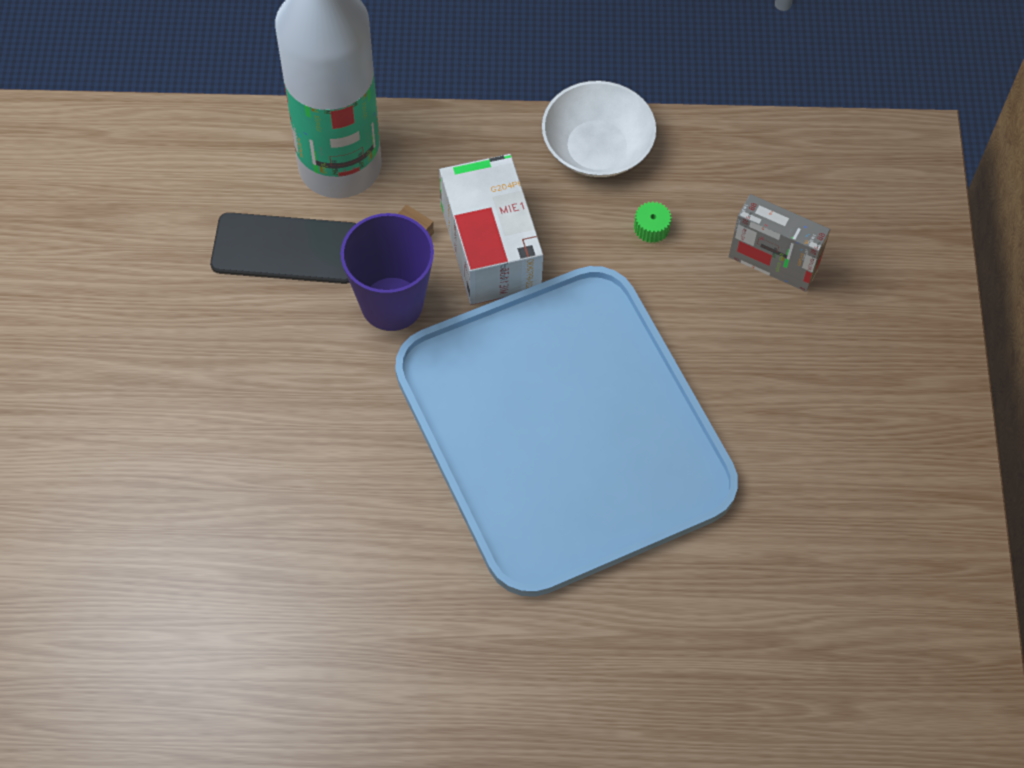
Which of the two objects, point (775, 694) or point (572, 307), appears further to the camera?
point (572, 307)

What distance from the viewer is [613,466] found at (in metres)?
1.75

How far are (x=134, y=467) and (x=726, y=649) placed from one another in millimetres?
589

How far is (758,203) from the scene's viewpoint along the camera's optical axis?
5.893ft

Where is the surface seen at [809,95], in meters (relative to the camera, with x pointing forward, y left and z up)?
(2.967, -0.487, 0.472)

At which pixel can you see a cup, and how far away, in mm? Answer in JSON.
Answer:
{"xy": [388, 266], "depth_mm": 1825}

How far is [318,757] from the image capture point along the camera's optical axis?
1615 millimetres

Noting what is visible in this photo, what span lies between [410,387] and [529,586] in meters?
0.24

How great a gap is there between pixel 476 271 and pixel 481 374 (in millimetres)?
102

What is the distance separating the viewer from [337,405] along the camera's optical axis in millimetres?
1777

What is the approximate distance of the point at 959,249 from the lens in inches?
73.60

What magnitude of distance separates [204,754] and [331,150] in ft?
1.98

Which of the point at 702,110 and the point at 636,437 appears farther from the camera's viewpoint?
the point at 702,110

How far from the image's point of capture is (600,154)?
1.91 meters

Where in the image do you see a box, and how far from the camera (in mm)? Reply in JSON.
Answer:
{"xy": [778, 242], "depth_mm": 1794}

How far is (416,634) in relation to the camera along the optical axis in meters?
1.67

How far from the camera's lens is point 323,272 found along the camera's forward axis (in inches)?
72.31

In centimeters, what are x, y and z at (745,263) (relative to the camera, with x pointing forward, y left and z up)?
(185.4, -23.9, 12.3)
